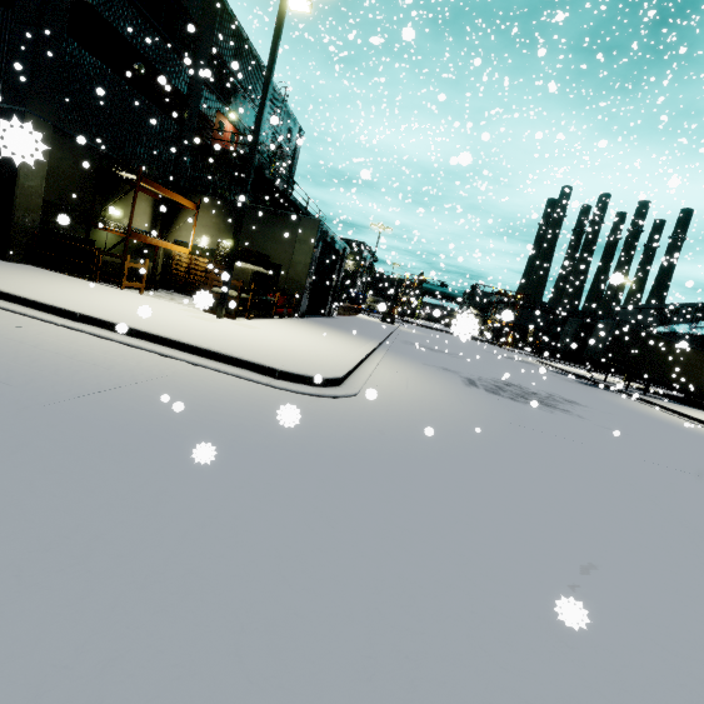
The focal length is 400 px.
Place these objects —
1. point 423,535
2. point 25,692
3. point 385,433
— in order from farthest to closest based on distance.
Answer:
point 385,433 → point 423,535 → point 25,692

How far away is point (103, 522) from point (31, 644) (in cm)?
91

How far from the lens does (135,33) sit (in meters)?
15.9

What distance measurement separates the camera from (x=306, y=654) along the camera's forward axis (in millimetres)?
2056

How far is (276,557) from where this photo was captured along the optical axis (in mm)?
2707

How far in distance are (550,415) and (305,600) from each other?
1078 centimetres

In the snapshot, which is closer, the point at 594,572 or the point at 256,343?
the point at 594,572

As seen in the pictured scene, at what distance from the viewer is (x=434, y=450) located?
5773 millimetres

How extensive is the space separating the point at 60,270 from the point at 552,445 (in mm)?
16296

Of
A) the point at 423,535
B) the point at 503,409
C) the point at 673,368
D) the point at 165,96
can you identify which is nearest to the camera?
the point at 423,535

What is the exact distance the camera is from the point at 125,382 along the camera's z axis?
5300mm

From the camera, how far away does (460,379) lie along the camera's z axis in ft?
47.0

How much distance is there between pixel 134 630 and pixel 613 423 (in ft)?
47.8

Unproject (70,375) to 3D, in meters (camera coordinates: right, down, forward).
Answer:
(-3.62, 0.31, 5.01)

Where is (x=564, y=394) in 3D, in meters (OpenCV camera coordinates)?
(9.35, 1.88, 18.04)

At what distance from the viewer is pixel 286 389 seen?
6.92 metres

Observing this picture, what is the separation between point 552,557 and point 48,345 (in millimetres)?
7201

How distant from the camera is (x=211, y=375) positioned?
21.9 ft

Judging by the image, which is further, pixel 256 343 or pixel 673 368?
pixel 673 368

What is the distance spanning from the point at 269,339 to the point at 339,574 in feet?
27.3

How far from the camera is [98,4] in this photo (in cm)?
1400

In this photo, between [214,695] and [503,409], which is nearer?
[214,695]

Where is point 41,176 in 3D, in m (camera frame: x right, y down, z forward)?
(-10.73, -6.04, 13.41)
